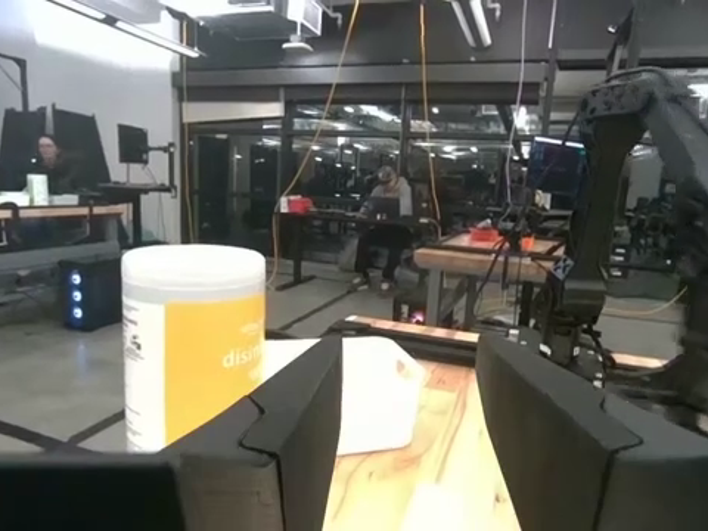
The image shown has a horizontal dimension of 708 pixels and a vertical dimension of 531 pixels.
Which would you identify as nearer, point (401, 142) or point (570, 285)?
point (570, 285)

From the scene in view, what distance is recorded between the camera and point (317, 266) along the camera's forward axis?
16.995ft

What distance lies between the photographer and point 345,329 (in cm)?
87.5

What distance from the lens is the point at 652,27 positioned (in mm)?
4081

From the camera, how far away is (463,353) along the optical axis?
789 mm

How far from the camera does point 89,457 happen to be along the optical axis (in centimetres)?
3.5

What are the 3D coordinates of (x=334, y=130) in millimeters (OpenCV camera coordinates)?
(-206, -1421, 5055)

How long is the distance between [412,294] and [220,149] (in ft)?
11.026

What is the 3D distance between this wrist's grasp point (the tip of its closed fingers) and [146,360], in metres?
0.293

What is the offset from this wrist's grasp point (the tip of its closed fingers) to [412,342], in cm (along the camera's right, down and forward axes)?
(8.8, 11.5, 72.2)

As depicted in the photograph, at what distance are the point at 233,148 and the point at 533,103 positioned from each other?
3.164m

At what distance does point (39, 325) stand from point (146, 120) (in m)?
2.413

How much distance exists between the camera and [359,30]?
4.871 metres

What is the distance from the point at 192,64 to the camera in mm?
5495

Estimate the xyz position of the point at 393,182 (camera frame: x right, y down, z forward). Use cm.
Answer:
(37.6, -79.6, 456.8)

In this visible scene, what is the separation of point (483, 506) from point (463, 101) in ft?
15.233

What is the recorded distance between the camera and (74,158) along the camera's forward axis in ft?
11.560

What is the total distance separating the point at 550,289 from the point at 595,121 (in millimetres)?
242

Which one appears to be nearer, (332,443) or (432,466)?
(332,443)

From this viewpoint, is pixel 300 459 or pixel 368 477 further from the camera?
pixel 368 477

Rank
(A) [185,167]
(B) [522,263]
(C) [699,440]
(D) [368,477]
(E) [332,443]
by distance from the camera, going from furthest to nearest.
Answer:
(A) [185,167] > (B) [522,263] > (D) [368,477] > (E) [332,443] > (C) [699,440]

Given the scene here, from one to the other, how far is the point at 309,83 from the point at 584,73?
2700mm

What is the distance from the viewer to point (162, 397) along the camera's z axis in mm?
350

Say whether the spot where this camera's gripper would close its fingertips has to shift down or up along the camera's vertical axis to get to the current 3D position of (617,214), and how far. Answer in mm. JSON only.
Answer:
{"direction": "up", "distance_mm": 93}

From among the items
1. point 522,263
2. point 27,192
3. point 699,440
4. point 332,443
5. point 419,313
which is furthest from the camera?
point 27,192

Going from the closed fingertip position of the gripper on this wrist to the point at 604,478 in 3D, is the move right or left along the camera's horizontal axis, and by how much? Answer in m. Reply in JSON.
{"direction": "right", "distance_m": 0.017}

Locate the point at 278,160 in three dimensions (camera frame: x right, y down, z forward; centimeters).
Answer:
(-82.2, -114.7, 524.2)
